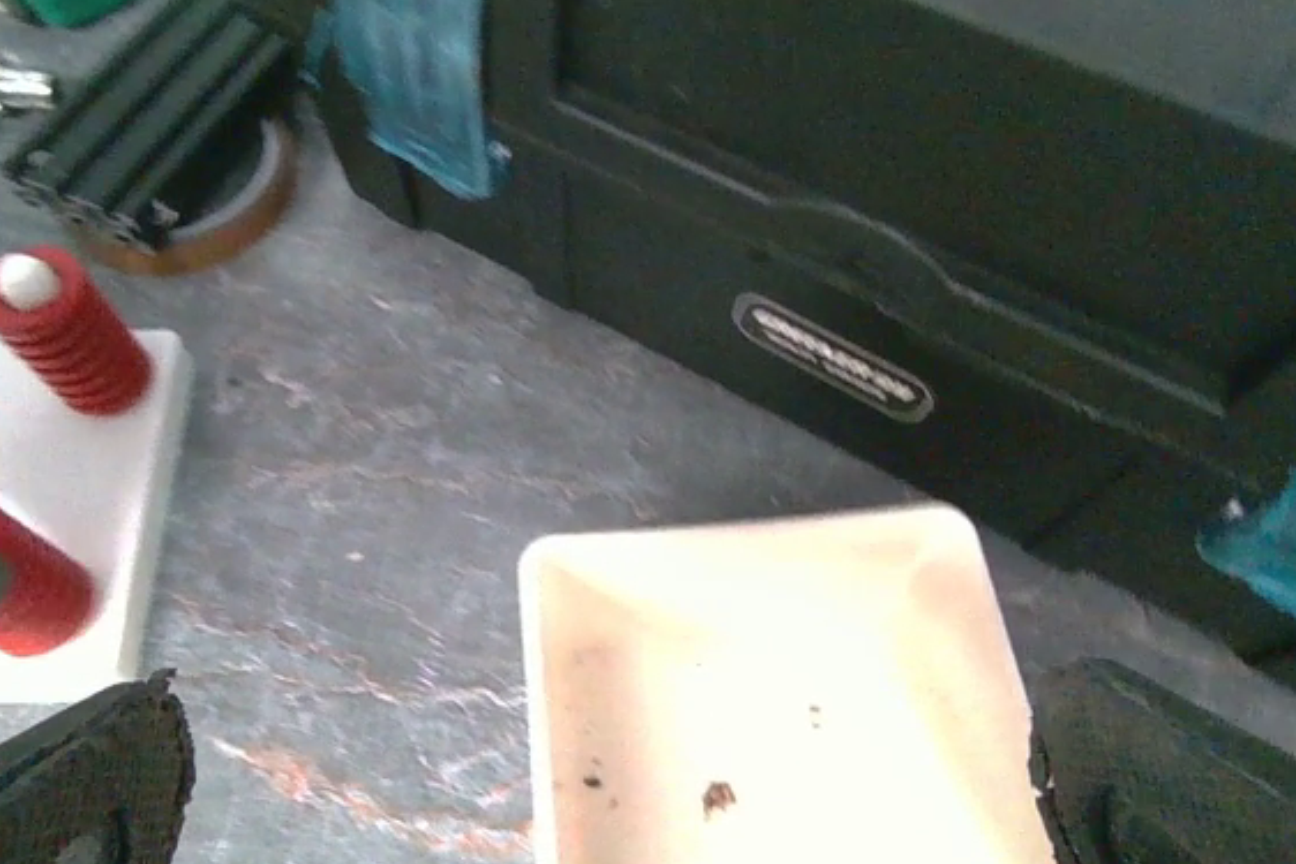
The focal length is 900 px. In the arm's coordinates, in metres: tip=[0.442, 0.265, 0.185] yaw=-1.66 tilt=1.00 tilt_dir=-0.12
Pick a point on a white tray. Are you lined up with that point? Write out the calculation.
White tray: pixel (769, 738)
Where the gripper would land if lowered vertically: (567, 820)
Gap right in the picture ≈ 0.058 m
Gap up in the picture ≈ 0.028 m
Picture right, in the arm's axes = (cos(yaw), sin(yaw)) = (cos(-1.66), sin(-1.66)) = (-0.089, -0.996)
Picture up, in the arm's axes = (-sin(yaw), cos(yaw)) = (0.996, -0.089)
Move = gap right · picture right + gap up · picture up = 0.058 · (-0.089, -0.996) + 0.028 · (0.996, -0.089) = (0.023, -0.060) m
Target = tip + move = (0.442, 0.265) + (0.023, -0.060) = (0.465, 0.205) m
Distance to move = √(0.023² + (-0.060)²) = 0.064 m
Lined up (within 0.02 m)? 0.064 ≥ 0.02, so no
